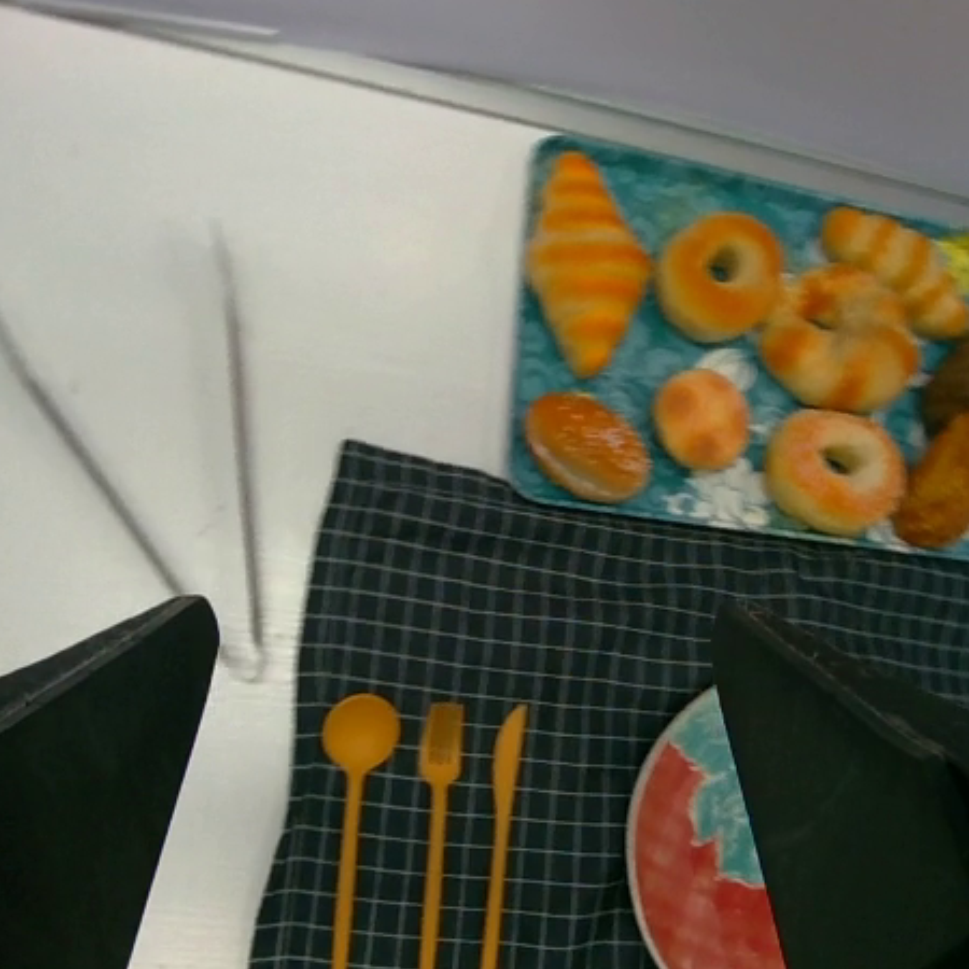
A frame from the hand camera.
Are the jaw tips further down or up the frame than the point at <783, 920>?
In the frame, the jaw tips appear further up.
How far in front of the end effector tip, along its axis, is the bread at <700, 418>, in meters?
Roughly 0.306 m.
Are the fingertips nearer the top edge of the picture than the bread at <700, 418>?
No.
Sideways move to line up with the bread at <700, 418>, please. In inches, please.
Estimate: 5.3 in to the right.
